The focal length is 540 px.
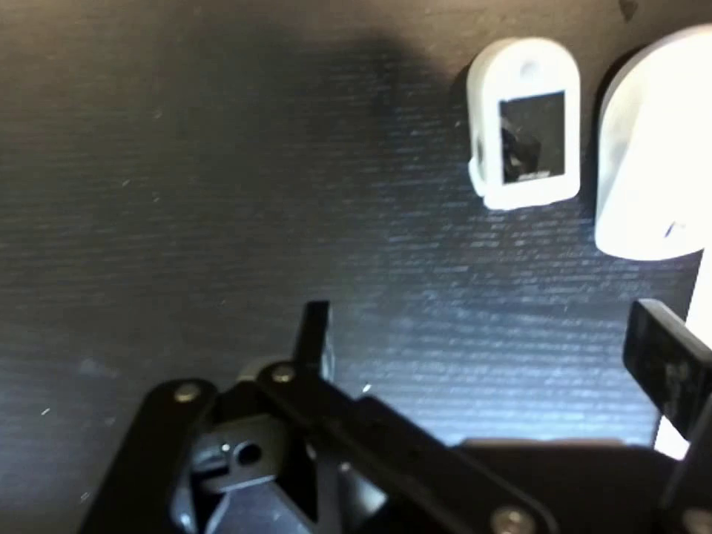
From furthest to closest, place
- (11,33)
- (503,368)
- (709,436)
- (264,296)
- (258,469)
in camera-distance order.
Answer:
1. (503,368)
2. (264,296)
3. (11,33)
4. (258,469)
5. (709,436)

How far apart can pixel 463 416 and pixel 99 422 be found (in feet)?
0.645

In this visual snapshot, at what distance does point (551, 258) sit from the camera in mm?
258

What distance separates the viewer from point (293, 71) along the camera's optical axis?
0.723 feet

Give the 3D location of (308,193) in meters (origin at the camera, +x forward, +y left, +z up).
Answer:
(0.242, 0.021, 0.033)

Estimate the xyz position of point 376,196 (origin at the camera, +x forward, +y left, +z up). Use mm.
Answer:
(243, -9, 31)

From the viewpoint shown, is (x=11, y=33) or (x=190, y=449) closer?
(x=190, y=449)

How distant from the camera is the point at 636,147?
0.689 ft

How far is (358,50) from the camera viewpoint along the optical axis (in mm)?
217

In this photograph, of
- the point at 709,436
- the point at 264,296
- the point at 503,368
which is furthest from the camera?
the point at 503,368

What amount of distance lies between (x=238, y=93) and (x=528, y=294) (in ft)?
0.534

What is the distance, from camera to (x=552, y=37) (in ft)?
0.706

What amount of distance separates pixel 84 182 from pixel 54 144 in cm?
1.8

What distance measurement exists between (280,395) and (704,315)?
0.252 metres

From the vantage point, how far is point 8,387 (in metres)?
0.286

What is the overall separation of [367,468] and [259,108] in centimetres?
17.7

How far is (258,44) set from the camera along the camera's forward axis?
0.216 m

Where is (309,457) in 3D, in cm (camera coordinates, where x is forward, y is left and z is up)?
(10.1, 0.9, -3.5)

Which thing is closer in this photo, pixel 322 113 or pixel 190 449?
pixel 190 449

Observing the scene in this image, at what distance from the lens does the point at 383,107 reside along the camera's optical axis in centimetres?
22.6

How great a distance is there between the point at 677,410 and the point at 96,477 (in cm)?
30.3

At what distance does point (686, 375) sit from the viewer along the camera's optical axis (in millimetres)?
127

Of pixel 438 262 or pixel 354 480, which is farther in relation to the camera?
pixel 438 262
